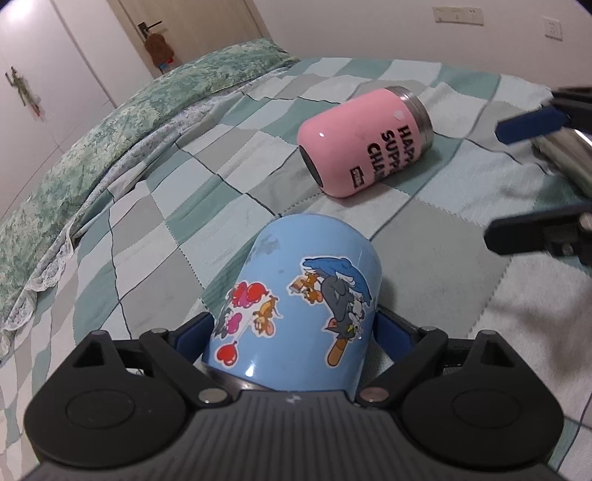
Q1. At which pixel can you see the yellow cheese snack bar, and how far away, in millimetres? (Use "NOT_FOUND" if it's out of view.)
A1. NOT_FOUND

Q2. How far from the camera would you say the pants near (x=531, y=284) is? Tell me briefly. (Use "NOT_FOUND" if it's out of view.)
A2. NOT_FOUND

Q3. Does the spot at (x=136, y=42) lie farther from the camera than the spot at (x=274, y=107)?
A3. yep

